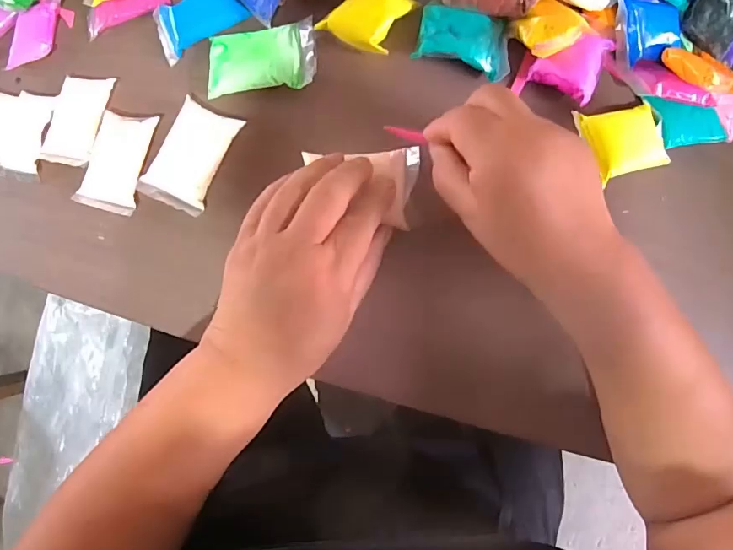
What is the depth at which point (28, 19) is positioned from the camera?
13.49 inches

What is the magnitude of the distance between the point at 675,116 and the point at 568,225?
0.170m

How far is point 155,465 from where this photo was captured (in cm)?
25.2

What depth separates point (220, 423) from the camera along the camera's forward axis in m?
0.272

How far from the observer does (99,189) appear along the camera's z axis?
338 mm

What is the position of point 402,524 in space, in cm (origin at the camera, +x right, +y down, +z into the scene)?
(2.4, 15.7, 30.1)

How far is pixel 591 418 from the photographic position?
1.026 feet

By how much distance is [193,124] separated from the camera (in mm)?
330

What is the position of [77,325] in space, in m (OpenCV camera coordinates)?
(-0.506, 0.078, 0.807)

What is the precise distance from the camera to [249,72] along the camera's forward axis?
1.081 feet

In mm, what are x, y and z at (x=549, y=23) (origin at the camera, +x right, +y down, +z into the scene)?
(122, -169, 301)

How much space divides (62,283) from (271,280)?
20.0cm

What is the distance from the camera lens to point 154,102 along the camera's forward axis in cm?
34.7

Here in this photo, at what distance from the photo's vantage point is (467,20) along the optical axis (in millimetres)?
321

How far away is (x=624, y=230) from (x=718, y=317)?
0.102 m
